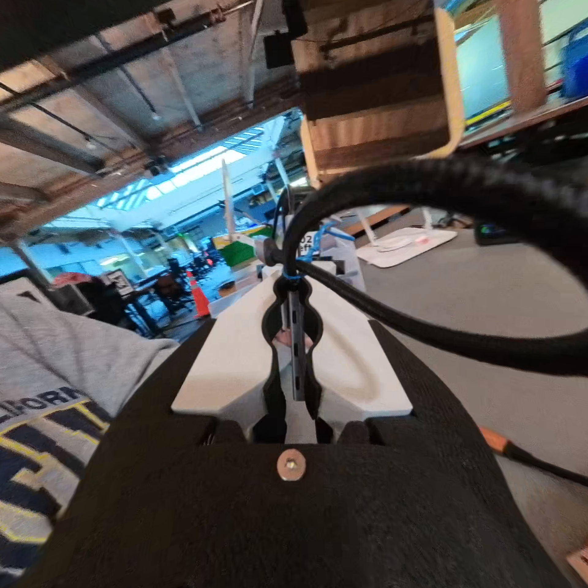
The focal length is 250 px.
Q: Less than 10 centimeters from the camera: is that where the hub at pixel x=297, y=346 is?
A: nope
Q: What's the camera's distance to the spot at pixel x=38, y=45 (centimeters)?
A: 150.5 centimeters
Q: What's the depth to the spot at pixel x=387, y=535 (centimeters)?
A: 4.1 centimeters
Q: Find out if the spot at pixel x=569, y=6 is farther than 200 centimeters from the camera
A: yep
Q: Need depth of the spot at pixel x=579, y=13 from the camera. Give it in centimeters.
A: 276.5 centimeters
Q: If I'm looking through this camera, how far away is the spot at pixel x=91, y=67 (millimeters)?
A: 2601 millimeters
